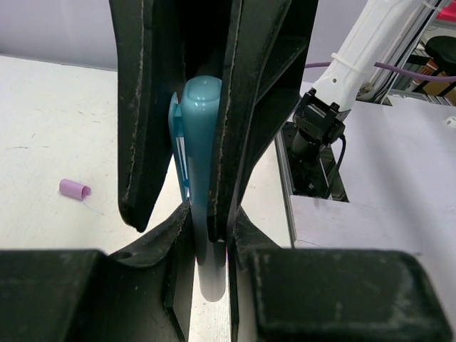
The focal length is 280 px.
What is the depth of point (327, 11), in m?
0.64
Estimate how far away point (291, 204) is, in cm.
49.6
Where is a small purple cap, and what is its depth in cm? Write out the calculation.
Location: (73, 189)
Opposite edges: (59, 185), (88, 195)
Span in pixels = sqrt((88 - 59)^2 + (195 - 185)^2) = 31 px
True span ≈ 4.6 cm
Distance = focal length * true span / span in pixels = 280 * 4.6 / 31 = 41.5 cm
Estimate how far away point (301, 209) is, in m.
0.49
